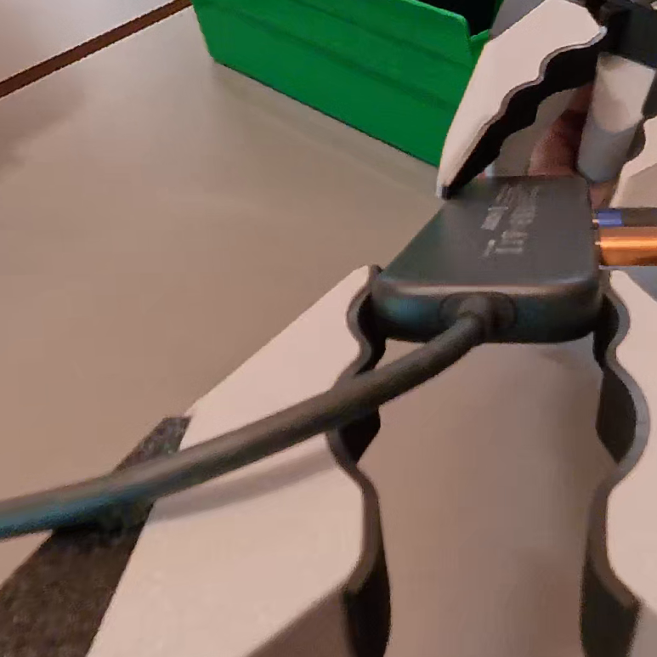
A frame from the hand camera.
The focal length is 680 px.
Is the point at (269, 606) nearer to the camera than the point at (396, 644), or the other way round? The point at (269, 606).
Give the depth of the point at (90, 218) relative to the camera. About 0.427 m.
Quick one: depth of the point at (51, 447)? About 0.310 m.
